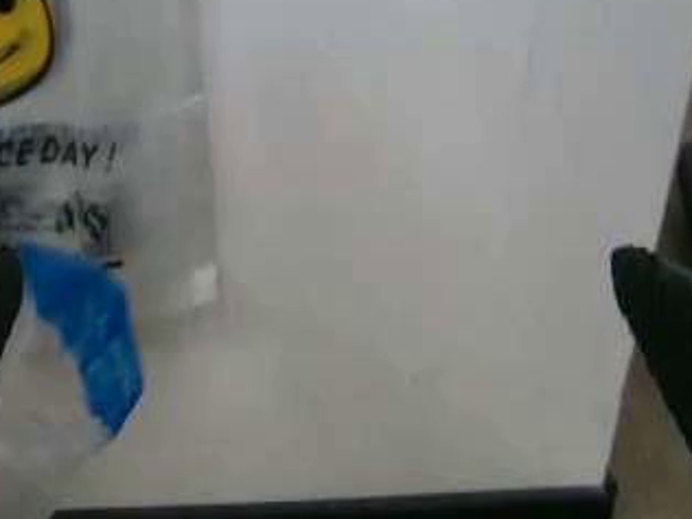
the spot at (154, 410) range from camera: 590 mm.
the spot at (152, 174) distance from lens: 493 mm.
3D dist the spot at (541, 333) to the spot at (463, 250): 94 mm.
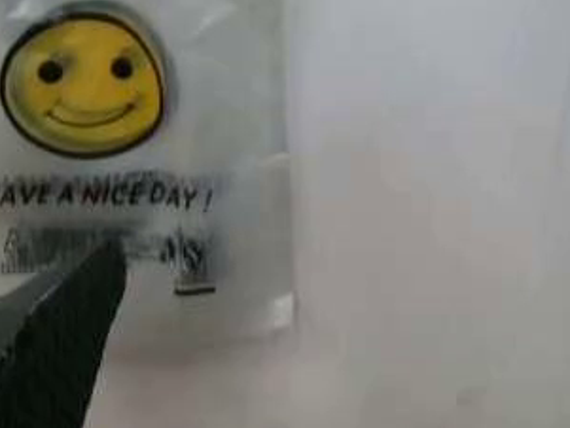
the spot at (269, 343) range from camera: 582 mm.
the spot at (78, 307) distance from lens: 103 mm.
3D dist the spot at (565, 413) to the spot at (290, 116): 353 mm.
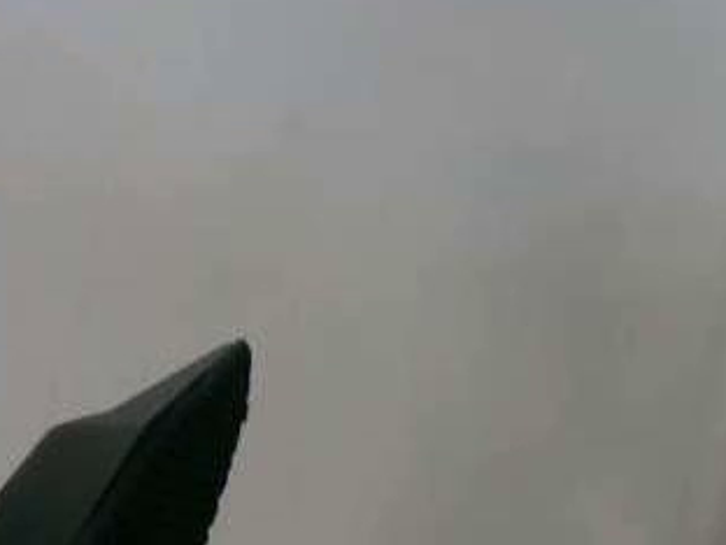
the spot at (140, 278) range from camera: 544 mm.
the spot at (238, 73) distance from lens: 496 mm.
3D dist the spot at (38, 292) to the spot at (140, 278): 77 mm.
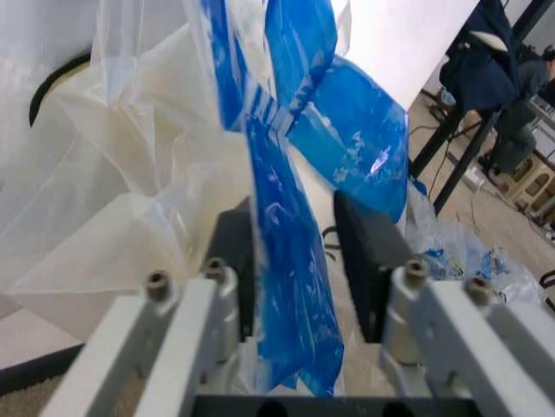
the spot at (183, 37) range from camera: 222 mm.
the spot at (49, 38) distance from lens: 182 mm.
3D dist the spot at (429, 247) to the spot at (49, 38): 1127 mm.
